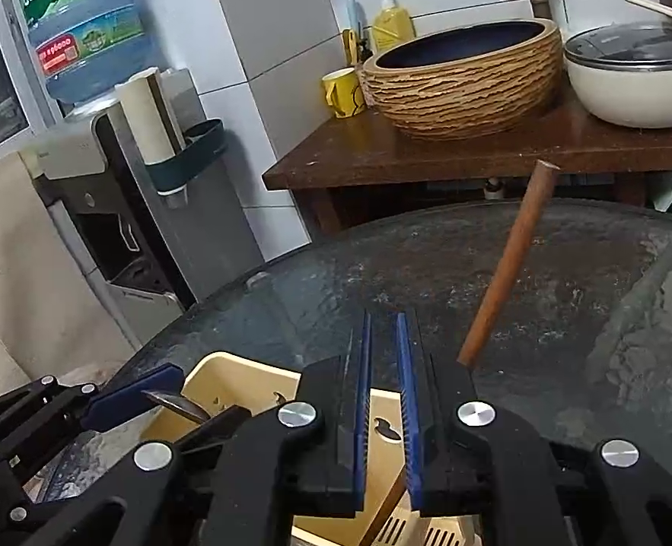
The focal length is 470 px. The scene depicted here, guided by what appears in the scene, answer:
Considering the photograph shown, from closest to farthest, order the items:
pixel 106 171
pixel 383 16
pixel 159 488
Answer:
pixel 159 488 → pixel 106 171 → pixel 383 16

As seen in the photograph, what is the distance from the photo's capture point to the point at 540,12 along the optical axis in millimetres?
799

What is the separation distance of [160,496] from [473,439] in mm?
52

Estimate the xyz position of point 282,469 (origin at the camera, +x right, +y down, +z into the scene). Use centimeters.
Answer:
(-0.9, 3.2, 7.2)

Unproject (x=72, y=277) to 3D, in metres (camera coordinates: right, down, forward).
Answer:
(-0.679, 0.036, 1.075)

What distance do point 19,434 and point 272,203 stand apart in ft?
3.086

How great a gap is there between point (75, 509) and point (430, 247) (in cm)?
51.4

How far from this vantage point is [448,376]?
0.096m

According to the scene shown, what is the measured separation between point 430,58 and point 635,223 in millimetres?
659

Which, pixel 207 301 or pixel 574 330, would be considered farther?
pixel 207 301

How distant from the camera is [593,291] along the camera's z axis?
1.291 ft

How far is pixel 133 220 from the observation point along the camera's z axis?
0.883 m

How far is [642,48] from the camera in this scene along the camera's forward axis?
0.523 m

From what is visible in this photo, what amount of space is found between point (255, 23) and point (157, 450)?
3.241 feet

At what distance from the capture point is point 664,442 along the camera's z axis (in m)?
0.252

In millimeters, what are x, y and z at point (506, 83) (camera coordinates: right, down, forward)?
(265, -293, 654)

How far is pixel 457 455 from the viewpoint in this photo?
7.5cm

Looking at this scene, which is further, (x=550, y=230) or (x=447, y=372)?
(x=550, y=230)

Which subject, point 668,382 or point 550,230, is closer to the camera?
point 668,382

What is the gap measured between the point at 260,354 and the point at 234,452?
1.390ft

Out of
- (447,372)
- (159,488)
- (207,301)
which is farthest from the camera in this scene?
(207,301)

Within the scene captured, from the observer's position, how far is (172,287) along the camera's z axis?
0.983m

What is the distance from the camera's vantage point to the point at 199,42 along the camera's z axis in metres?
0.875
